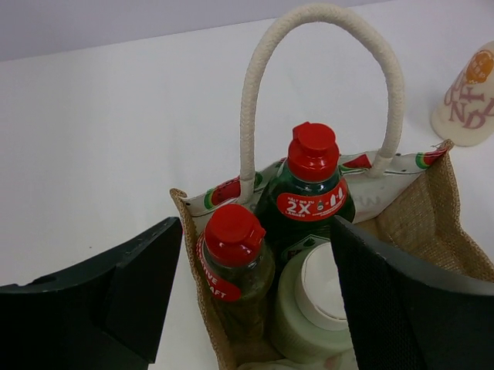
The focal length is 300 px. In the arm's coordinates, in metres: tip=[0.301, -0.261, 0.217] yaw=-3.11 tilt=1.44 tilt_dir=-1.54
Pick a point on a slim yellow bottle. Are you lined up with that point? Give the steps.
Slim yellow bottle: at (231, 266)
Going straight down, the gripper lands at: (252, 224)
Gap right in the picture ≈ -0.011 m
Gap up in the picture ≈ -0.016 m
Picture right, in the arm's axes = (cos(yaw), sin(yaw)) = (cos(-3.11), sin(-3.11)) = (-1.000, -0.032)
Picture up, in the arm's axes = (-sin(yaw), cos(yaw)) = (0.032, -1.000)
Move = gap right · picture right + gap up · picture up = -0.011 · (-1.000, -0.032) + (-0.016) · (0.032, -1.000) = (0.010, 0.016) m
Target = tip + move = (0.301, -0.261) + (0.010, 0.016) = (0.311, -0.245) m
Distance to move = √(0.010² + 0.016²) = 0.019 m
Lined up (within 0.02 m)? 0.019 < 0.02, so yes
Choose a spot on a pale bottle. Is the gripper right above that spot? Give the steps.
Pale bottle: at (313, 308)
Going straight down, the gripper lands at: (252, 224)
Gap right in the picture ≈ 0.035 m
Gap up in the picture ≈ -0.031 m
Picture right, in the arm's axes = (cos(yaw), sin(yaw)) = (cos(-3.11), sin(-3.11)) = (-1.000, -0.032)
Picture up, in the arm's axes = (-sin(yaw), cos(yaw)) = (0.032, -1.000)
Move = gap right · picture right + gap up · picture up = 0.035 · (-1.000, -0.032) + (-0.031) · (0.032, -1.000) = (-0.036, 0.030) m
Target = tip + move = (0.301, -0.261) + (-0.036, 0.030) = (0.265, -0.231) m
Distance to move = √((-0.036)² + 0.030²) = 0.047 m
Lined up (within 0.02 m)? 0.047 ≥ 0.02, so no
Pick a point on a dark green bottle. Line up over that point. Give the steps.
Dark green bottle: at (309, 193)
Going straight down, the gripper lands at: (252, 224)
Gap right in the picture ≈ 0.035 m
Gap up in the picture ≈ 0.032 m
Picture right, in the arm's axes = (cos(yaw), sin(yaw)) = (cos(-3.11), sin(-3.11)) = (-1.000, -0.032)
Picture up, in the arm's axes = (-sin(yaw), cos(yaw)) = (0.032, -1.000)
Move = gap right · picture right + gap up · picture up = 0.035 · (-1.000, -0.032) + 0.032 · (0.032, -1.000) = (-0.034, -0.033) m
Target = tip + move = (0.301, -0.261) + (-0.034, -0.033) = (0.267, -0.294) m
Distance to move = √((-0.034)² + (-0.033)²) = 0.047 m
Lined up already (within 0.02 m)? 0.047 ≥ 0.02, so no
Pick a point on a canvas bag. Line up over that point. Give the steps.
Canvas bag: at (432, 208)
Going straight down, the gripper lands at: (252, 224)
Gap right in the picture ≈ 0.139 m
Gap up in the picture ≈ 0.046 m
Picture right, in the arm's axes = (cos(yaw), sin(yaw)) = (cos(-3.11), sin(-3.11)) = (-1.000, -0.032)
Picture up, in the arm's axes = (-sin(yaw), cos(yaw)) = (0.032, -1.000)
Move = gap right · picture right + gap up · picture up = 0.139 · (-1.000, -0.032) + 0.046 · (0.032, -1.000) = (-0.138, -0.050) m
Target = tip + move = (0.301, -0.261) + (-0.138, -0.050) = (0.163, -0.311) m
Distance to move = √((-0.138)² + (-0.050)²) = 0.147 m
Lined up already (within 0.02 m)? 0.147 ≥ 0.02, so no
